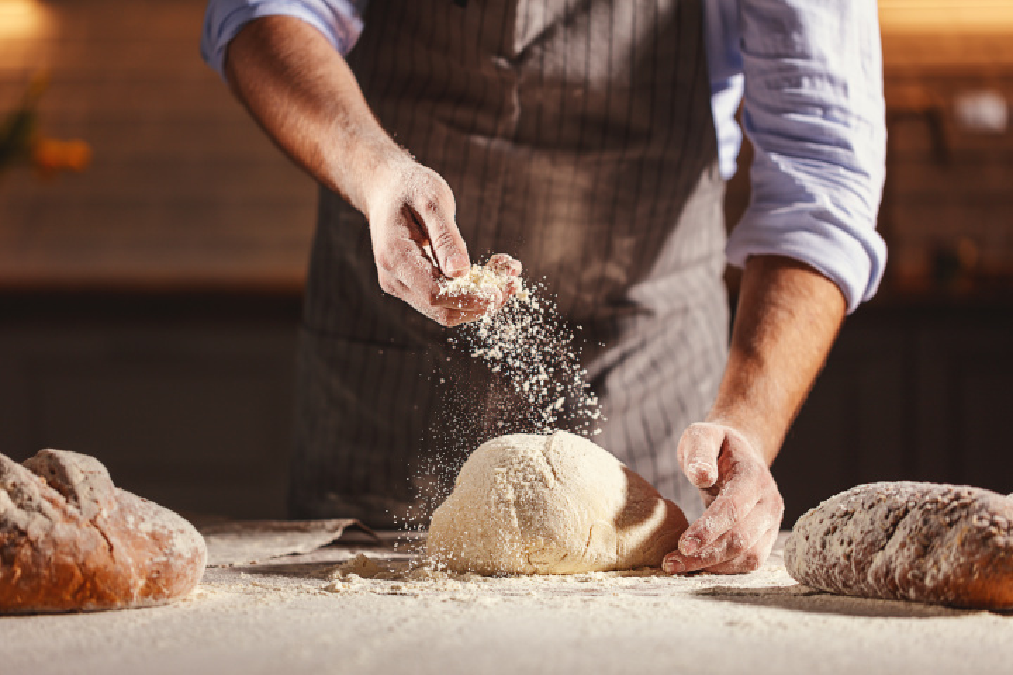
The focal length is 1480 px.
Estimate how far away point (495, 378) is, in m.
1.195
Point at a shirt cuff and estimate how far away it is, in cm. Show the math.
Location: (813, 246)
Endpoints: (739, 222), (884, 267)
Size in the image = √((884 − 739)² + (267 − 222)²) = 152 px
Actual size ≈ 13.0 cm
Distance from the camera = focal length × actual size ÷ size in the image = 1480 × 13.0 ÷ 152 = 126.6 cm
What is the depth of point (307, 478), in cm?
143.4
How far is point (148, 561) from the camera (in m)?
0.950
